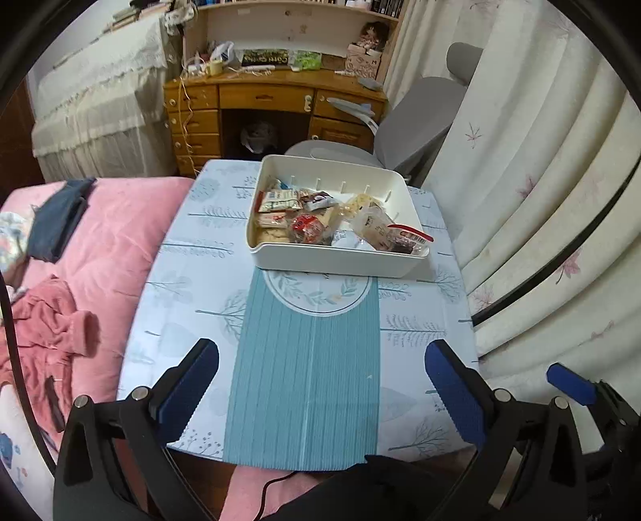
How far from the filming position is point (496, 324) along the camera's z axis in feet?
1.23

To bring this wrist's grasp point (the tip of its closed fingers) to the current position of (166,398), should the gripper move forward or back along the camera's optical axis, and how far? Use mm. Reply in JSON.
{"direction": "back", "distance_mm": 63}

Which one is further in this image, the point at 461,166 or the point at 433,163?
the point at 433,163

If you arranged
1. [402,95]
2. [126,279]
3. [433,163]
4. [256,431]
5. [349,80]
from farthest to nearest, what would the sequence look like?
[349,80] > [402,95] > [433,163] > [126,279] > [256,431]

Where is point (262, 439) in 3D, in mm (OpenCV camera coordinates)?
(-83, 243, 292)

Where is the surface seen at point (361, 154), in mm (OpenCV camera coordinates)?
(198, -547, 1050)

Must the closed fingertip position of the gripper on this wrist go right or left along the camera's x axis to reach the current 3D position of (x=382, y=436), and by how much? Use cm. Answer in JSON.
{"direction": "right", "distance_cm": 9.9}

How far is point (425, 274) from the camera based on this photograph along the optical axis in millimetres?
494

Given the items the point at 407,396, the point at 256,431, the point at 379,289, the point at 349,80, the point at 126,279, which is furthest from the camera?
the point at 349,80

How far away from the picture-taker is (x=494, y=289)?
1.288 ft

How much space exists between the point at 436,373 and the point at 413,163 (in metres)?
0.83

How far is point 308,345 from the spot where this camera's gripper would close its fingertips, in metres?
0.26

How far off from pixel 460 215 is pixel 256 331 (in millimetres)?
583

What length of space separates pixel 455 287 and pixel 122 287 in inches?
32.36

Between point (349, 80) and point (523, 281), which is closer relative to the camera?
point (523, 281)

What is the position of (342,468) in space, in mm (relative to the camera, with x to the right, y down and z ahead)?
(35, 294, 281)

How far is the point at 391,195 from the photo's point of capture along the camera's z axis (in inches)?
22.17

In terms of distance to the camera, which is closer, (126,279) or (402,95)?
(126,279)

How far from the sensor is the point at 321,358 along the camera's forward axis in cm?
37.2

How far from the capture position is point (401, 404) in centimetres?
34.7

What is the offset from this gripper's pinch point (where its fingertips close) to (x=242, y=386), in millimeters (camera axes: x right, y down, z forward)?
(-115, 138, 198)

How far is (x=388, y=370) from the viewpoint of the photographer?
0.38 meters

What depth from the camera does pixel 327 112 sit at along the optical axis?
1.04 meters

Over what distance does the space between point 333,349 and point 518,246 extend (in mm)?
381

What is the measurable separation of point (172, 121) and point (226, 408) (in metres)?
1.45

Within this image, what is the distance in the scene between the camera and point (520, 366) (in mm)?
339

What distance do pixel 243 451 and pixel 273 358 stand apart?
15.7 cm
